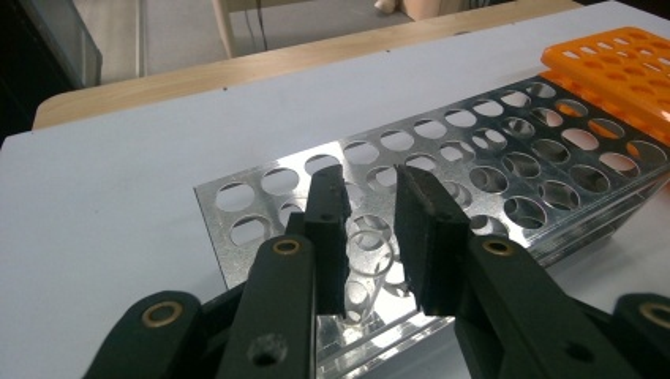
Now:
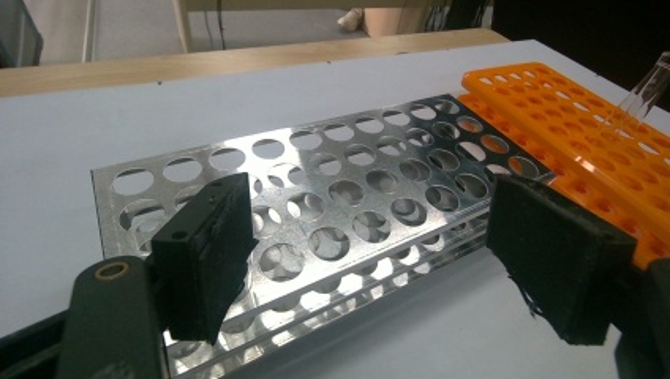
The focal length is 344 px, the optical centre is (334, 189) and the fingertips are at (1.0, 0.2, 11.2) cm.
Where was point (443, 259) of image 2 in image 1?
[549, 260]
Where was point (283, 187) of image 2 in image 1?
[385, 193]
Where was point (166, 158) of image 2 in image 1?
[262, 170]
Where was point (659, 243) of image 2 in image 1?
out of view
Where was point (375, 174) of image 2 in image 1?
[479, 172]
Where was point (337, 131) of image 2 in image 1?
[427, 127]
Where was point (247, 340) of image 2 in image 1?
[358, 358]
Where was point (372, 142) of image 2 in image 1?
[468, 138]
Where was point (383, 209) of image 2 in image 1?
[496, 211]
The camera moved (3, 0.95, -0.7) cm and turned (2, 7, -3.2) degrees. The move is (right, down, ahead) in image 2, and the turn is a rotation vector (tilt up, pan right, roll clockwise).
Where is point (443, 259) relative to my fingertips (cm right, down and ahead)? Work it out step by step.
In image 1: (549, 260)
Lens distortion: small
With the camera's turn undone = (549, 260) rotated by (-2, -7, 3.2) degrees = (492, 278)
Disparity in x = 492 - 443 = 49 px
Pixels from centre = 492 - 334 = 158 px
Depth = (focal length × move right - pixels from centre × move ahead) / disparity = (344 × 3 - 158 × (-0.7)) / 49 = (1032 - (-110.6)) / 49 = 1142.6 / 49 = 23.3 cm
Right of the camera = (x - centre x) × depth / focal length = (443 - 334) × 23.3 / 344 = 7.4 cm
Down from the camera = (y - centre y) × depth / focal length = (259 - 189) × 23.3 / 344 = 4.7 cm
From the fingertips = (right, down, depth) - fingertips = (7.4, 4.7, 23.3) - (1.0, 0.2, 11.2) = (6.4, 4.5, 12.1) cm
Between the fingers? no
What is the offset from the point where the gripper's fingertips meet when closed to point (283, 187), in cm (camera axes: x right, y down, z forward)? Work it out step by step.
In image 1: (385, 193)
Lens distortion: small
With the camera's turn undone = (385, 193) rotated by (-2, -7, 3.2) degrees = (342, 207)
Disparity in x = 342 - 283 = 59 px
Pixels from centre = 342 - 334 = 8 px
Depth = (focal length × move right - pixels from centre × move ahead) / disparity = (344 × 3 - 8 × (-0.7)) / 59 = (1032 - (-5.6)) / 59 = 1037.6 / 59 = 17.6 cm
Right of the camera = (x - centre x) × depth / focal length = (283 - 334) × 17.6 / 344 = -2.6 cm
Down from the camera = (y - centre y) × depth / focal length = (187 - 189) × 17.6 / 344 = -0.1 cm
From the fingertips = (right, down, depth) - fingertips = (-2.6, -0.1, 17.6) - (1.0, 0.2, 11.2) = (-3.6, -0.3, 6.4) cm
Between the fingers? no
